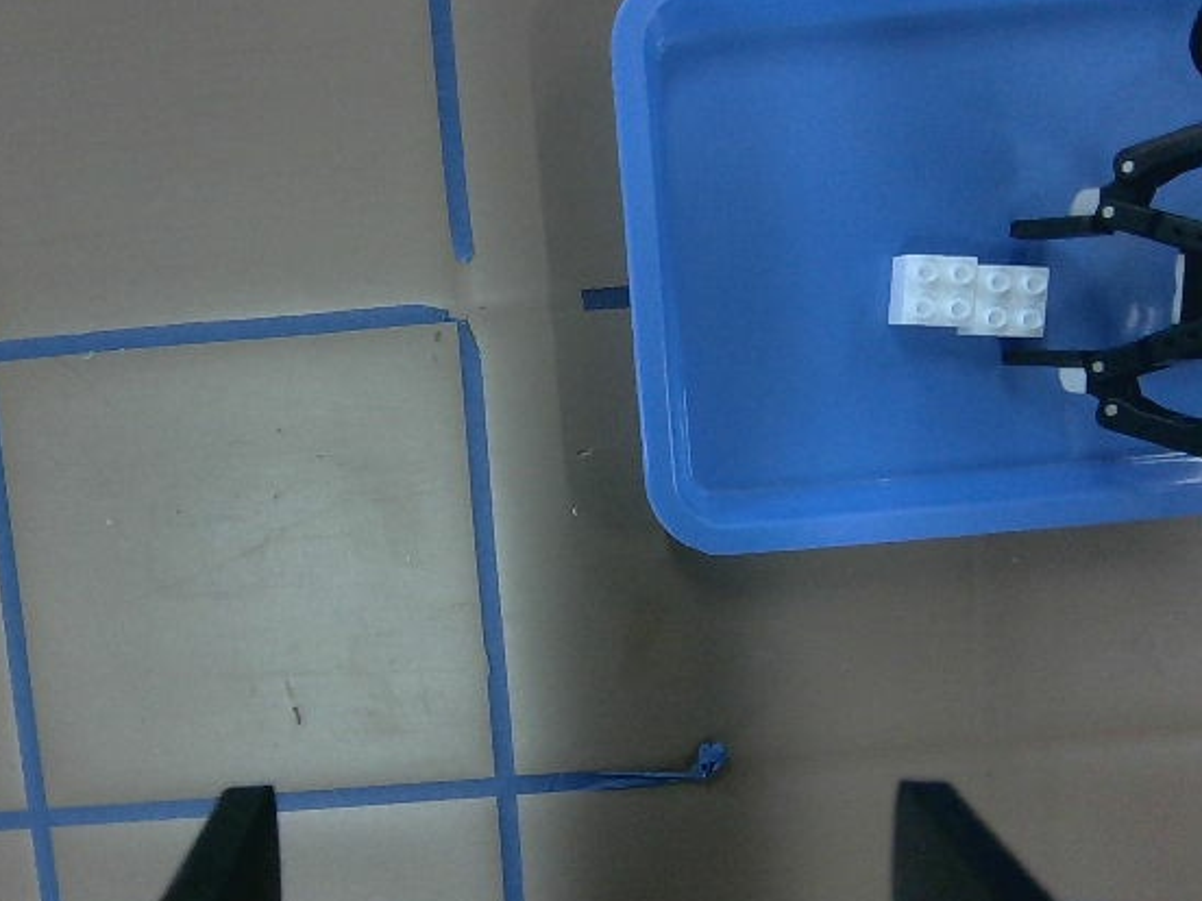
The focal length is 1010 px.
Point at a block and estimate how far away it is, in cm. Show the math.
Position in the image: (930, 286)
Endpoints: (892, 289), (975, 292)
Size in the image = √((975 − 892)² + (292 − 289)²) = 83 px
Real size ≈ 3.6 cm
Depth = focal length × real size / size in the image = 1010 × 3.6 / 83 = 43.8 cm
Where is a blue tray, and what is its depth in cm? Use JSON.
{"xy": [839, 107], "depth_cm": 47.4}
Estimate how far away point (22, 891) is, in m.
0.524
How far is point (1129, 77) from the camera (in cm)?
46.9
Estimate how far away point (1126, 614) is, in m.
0.494
